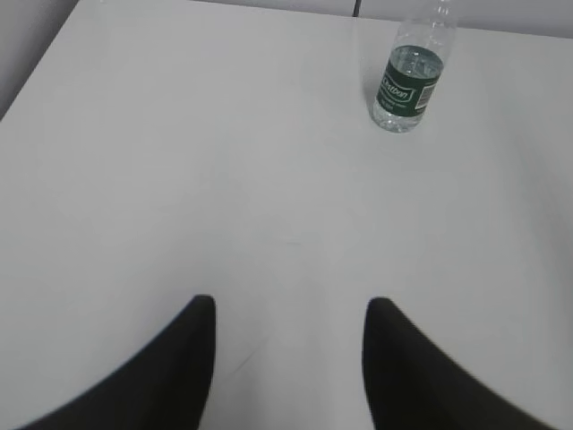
Give the 3D distance separating the spot at pixel column 329, row 273 and the spot at pixel column 380, row 63. Give it in centimetres.
34.3

Give the 3D distance separating the spot at pixel column 476, row 38 and the spot at pixel column 170, row 274. Give it in centimetres.
56.6

Give the 3D distance separating the spot at pixel column 399, row 202 and the spot at pixel column 459, row 379. Give it in centimetres.
36.4

